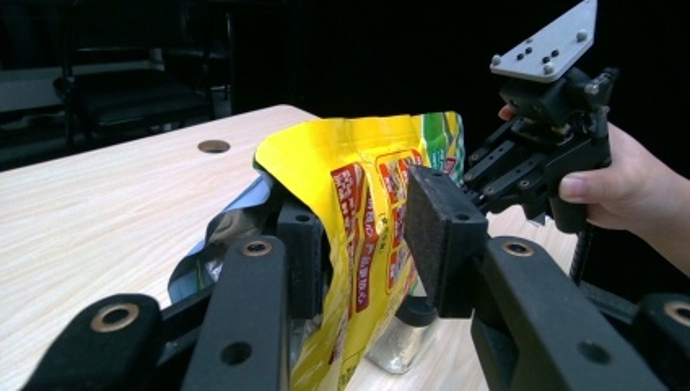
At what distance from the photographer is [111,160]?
18.86 inches

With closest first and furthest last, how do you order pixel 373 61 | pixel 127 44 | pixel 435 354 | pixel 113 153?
pixel 435 354 → pixel 113 153 → pixel 127 44 → pixel 373 61

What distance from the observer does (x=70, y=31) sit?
94.5 cm

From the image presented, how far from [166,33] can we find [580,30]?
1257 millimetres

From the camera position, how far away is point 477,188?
265 millimetres

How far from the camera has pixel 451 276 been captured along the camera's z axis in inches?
3.21

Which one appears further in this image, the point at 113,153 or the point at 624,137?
the point at 113,153

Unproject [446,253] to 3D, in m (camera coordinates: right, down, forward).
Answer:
(0.024, 0.013, 0.080)

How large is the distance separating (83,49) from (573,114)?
1.222 m

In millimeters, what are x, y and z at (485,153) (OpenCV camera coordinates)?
(116, -33, 285)

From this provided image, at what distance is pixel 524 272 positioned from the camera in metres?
0.066

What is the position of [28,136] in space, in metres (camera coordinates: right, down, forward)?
(-1.346, -0.252, 1.496)

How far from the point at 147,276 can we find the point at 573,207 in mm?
381

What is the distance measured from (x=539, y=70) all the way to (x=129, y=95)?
4.316 ft

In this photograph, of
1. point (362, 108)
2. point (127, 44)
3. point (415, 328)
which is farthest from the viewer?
point (362, 108)

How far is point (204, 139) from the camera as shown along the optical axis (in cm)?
57.6

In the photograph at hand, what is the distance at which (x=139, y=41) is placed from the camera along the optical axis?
1.099 meters

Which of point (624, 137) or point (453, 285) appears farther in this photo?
point (624, 137)

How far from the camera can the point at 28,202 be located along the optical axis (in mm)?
384

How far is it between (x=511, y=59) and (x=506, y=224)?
309mm

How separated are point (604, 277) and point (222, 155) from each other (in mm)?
1377

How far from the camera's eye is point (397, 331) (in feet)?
0.875

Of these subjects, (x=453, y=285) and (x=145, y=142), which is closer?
(x=453, y=285)
